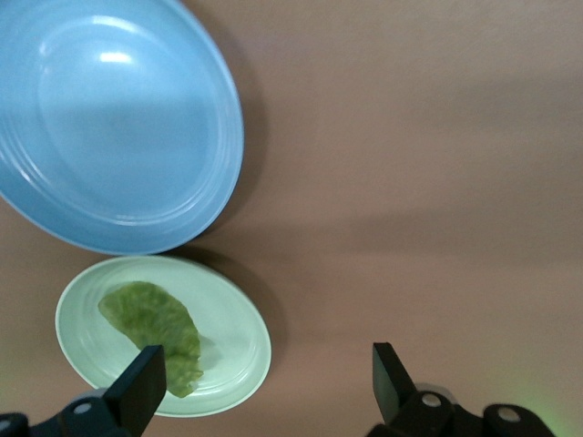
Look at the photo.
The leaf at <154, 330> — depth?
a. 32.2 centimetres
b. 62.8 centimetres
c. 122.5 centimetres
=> a.
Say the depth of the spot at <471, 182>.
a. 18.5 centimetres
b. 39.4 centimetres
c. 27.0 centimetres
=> c.
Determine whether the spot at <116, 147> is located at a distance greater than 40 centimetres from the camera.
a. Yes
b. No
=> b.
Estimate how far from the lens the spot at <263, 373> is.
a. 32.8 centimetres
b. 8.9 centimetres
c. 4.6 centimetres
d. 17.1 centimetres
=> a.
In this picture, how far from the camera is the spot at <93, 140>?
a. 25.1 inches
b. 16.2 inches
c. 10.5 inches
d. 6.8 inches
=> c.
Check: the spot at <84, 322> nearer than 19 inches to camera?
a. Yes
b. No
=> a.
